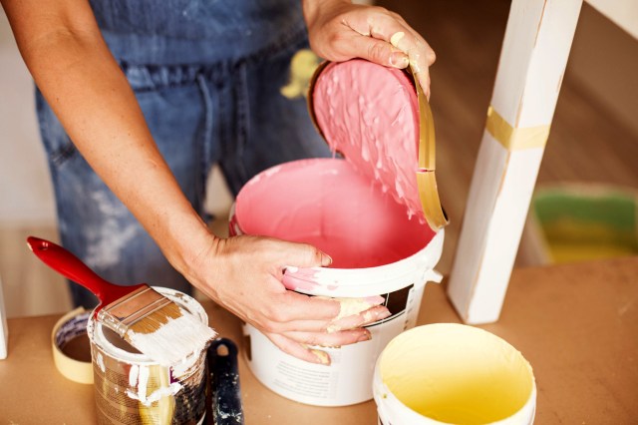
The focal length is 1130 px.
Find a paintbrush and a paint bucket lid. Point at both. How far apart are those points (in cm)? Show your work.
Paintbrush: at (133, 310), depth ≈ 108.7 cm
Paint bucket lid: at (380, 131), depth ≈ 115.2 cm
Difference in the image plane ≈ 29.9 cm
Depth difference = 115.2 - 108.7 = 6.5 cm
Total distance = √(difference in the image plane² + depth difference²) = √(29.9² + 6.5²) = 30.6 cm
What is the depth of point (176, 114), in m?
1.484
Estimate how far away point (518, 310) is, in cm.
134.4
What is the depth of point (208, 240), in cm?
113.1
